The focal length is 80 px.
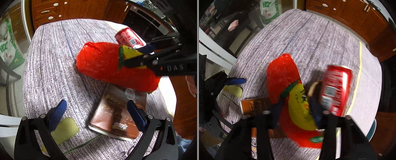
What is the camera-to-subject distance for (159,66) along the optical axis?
0.055m

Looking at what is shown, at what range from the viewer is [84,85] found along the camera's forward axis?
14.9 centimetres

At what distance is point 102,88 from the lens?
0.156 meters

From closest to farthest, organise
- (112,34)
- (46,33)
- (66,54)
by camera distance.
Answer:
(66,54) < (46,33) < (112,34)

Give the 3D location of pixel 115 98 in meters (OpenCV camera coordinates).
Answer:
(0.033, 0.032, 0.127)

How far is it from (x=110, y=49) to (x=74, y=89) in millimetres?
103

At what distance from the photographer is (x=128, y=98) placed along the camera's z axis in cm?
13.5

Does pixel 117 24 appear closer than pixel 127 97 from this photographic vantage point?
No

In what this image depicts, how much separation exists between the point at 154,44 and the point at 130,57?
6.1cm

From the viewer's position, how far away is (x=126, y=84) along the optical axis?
0.453 feet

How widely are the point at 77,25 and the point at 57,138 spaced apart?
1.213 feet

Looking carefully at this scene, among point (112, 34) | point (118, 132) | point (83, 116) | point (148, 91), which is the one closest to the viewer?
point (118, 132)

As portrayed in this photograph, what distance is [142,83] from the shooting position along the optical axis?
131mm

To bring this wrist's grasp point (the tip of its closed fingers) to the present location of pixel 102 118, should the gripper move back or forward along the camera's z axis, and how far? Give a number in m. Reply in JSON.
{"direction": "back", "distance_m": 0.025}

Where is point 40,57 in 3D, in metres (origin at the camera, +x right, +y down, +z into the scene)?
(-0.144, -0.058, 0.149)

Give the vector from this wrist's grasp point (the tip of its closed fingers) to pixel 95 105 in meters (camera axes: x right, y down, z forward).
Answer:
(-0.001, 0.013, 0.006)

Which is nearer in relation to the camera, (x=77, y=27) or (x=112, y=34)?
(x=77, y=27)

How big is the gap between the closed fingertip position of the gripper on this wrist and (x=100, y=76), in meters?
0.043

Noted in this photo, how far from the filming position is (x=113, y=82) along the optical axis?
140 millimetres

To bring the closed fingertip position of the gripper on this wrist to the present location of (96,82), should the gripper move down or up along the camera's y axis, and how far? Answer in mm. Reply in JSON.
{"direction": "up", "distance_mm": 31}

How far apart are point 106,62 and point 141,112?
99mm

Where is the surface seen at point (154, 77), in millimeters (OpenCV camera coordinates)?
(123, -4, 124)

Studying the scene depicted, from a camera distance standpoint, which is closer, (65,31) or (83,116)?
(83,116)

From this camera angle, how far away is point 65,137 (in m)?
0.092

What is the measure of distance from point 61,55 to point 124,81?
6.10 inches

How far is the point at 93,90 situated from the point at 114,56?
7.7 centimetres

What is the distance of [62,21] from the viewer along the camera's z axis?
252mm
